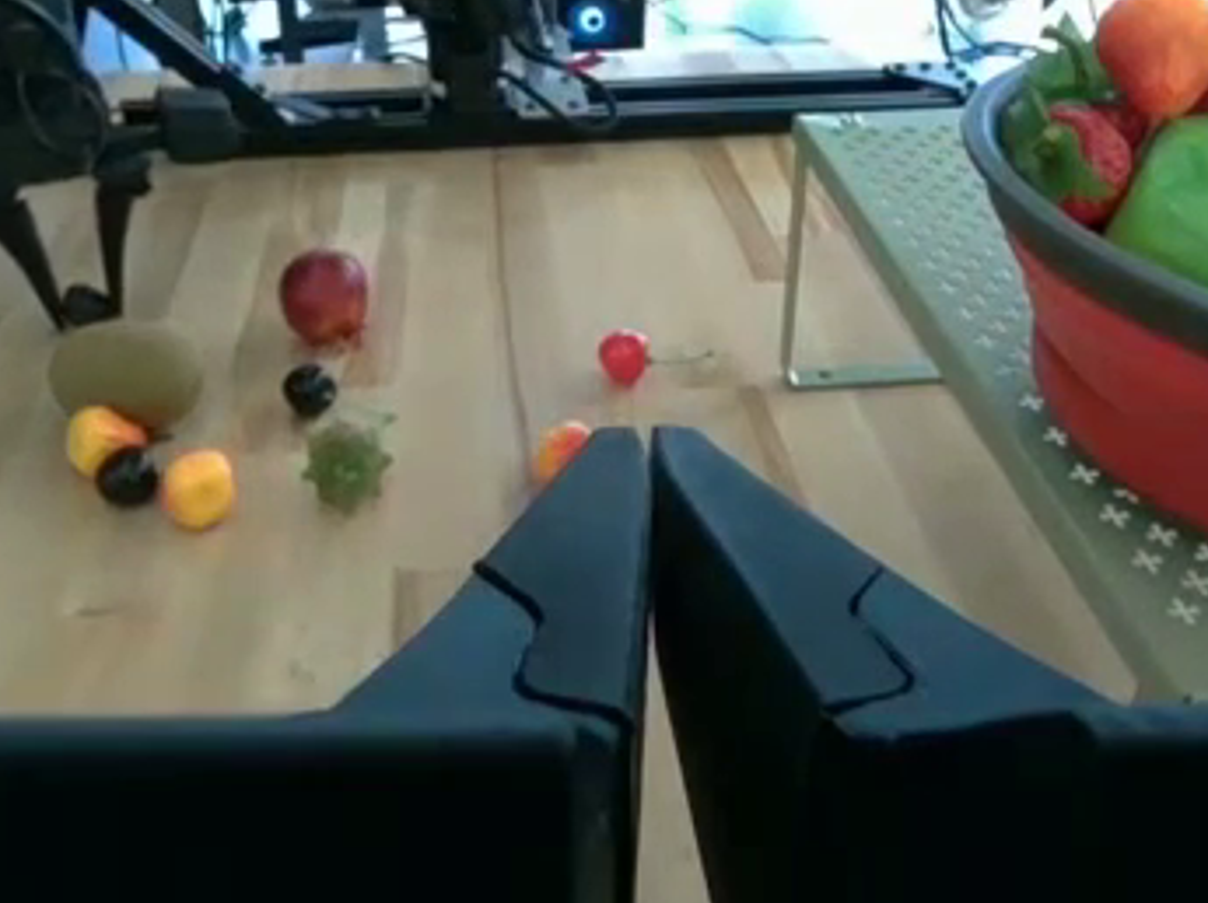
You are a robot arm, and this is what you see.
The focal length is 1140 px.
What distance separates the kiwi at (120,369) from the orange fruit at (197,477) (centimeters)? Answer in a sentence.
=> The vector from the kiwi at (120,369) to the orange fruit at (197,477) has a length of 7.7 centimeters.
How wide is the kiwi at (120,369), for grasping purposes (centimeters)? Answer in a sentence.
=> The physical width of the kiwi at (120,369) comes out to 4.1 centimeters.
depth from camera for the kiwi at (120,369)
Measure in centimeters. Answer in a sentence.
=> Measured from the camera, the kiwi at (120,369) is 51.0 centimeters away.
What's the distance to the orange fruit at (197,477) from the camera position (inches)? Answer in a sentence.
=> The estimated depth of the orange fruit at (197,477) from the camera is 18.4 inches.
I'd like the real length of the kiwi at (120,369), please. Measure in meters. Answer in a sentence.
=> The longest measurement of the kiwi at (120,369) is around 0.068 meters.
